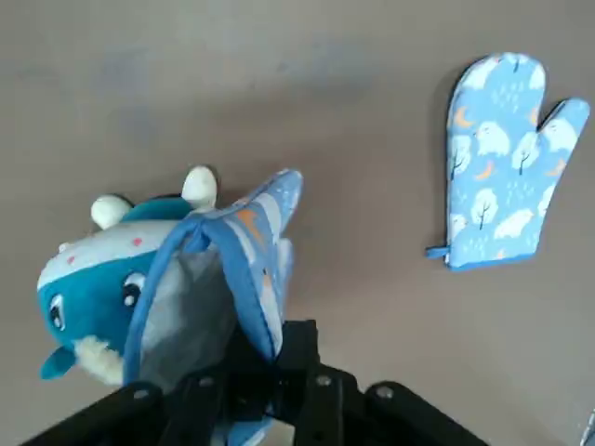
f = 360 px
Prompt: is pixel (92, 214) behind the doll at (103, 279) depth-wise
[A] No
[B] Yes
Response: B

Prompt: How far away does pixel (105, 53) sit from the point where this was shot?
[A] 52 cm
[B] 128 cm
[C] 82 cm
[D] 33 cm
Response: D

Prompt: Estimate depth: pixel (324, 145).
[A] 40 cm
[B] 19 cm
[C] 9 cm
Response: A

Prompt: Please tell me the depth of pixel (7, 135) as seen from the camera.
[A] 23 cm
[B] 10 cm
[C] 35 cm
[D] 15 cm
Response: C

